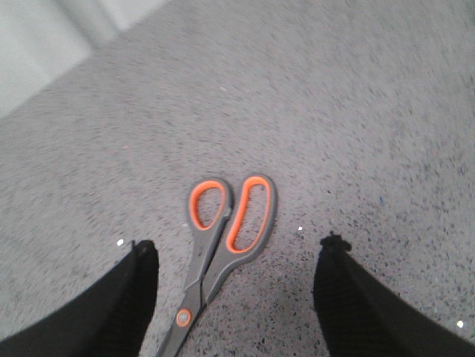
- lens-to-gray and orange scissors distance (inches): 10.8
